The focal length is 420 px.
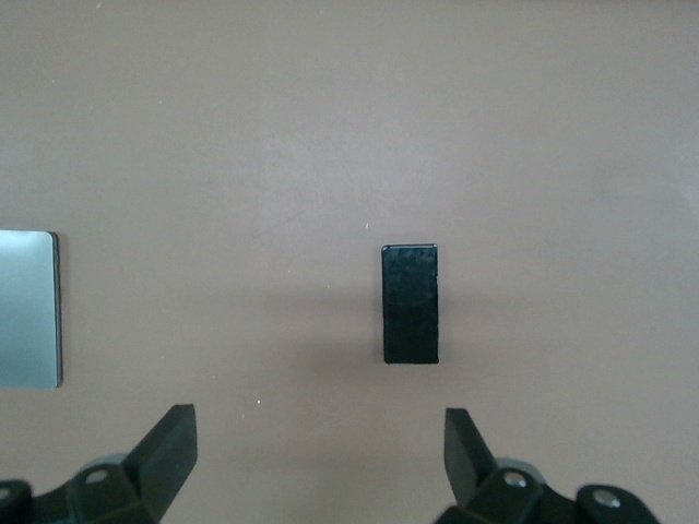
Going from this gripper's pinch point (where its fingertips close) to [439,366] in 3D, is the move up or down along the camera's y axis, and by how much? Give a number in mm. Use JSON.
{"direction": "down", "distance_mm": 77}

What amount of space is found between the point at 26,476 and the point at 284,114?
0.611 m

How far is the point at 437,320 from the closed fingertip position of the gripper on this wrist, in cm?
40.6

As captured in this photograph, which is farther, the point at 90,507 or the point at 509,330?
the point at 509,330

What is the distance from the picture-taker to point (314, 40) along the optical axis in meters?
0.526

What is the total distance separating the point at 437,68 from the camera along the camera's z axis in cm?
52.6

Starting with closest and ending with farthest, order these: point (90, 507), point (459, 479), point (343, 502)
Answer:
point (90, 507), point (459, 479), point (343, 502)

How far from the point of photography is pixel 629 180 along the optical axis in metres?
0.536

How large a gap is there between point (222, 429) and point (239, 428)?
0.024 meters

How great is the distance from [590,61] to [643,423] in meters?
0.480

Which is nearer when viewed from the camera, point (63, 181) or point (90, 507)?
point (90, 507)

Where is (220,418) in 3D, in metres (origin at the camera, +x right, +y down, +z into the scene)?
(-0.180, 0.211, 0.572)

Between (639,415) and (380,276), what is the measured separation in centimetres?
39.7

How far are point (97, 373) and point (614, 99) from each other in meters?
0.764

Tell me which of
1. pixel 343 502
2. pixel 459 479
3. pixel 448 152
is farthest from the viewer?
pixel 343 502

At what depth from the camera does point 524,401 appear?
564 mm

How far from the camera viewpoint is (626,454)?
569mm

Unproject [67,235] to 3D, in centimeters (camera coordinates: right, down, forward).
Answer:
(-37.5, -3.7, 55.1)

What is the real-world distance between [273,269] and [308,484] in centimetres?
30.1

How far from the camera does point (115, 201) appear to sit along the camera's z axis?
0.547 metres

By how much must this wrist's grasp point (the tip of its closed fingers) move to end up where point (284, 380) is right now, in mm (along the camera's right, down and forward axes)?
(-80, 97, 403)

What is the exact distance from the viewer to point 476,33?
0.522 metres

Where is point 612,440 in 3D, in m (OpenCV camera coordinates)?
(0.352, 0.240, 0.567)

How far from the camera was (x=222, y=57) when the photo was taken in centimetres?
52.9

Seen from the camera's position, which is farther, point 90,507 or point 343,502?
point 343,502

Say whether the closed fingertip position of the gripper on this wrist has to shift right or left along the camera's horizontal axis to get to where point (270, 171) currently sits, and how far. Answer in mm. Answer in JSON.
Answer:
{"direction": "left", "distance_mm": 94}

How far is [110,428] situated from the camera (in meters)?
0.575
